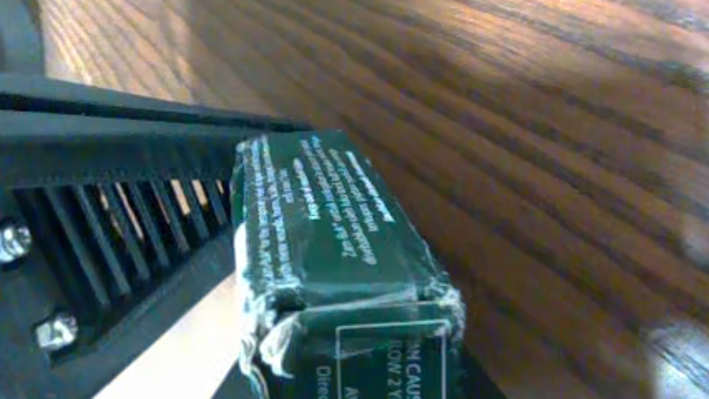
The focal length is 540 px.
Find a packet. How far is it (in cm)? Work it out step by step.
Position in the image: (339, 293)
Opposite edges: (243, 307), (460, 299)
Size in pixels = √((460 − 243)² + (307 − 299)²) = 217 px
Physical size ≈ 2.8 cm
Depth = focal length × physical size ÷ size in pixels = 540 × 2.8 ÷ 217 = 7.0 cm
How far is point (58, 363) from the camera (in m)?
0.10
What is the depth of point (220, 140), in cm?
11.1
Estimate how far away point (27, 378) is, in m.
0.10
